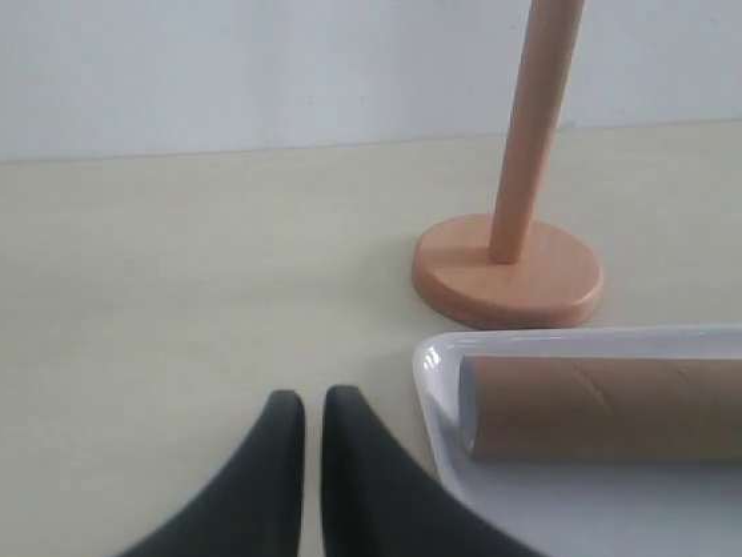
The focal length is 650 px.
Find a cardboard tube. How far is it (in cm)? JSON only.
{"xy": [601, 409], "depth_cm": 30.5}
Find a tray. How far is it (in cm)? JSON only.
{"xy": [654, 529], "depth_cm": 30.1}
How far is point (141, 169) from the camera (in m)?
0.643
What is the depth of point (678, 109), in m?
0.701
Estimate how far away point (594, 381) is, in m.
0.311
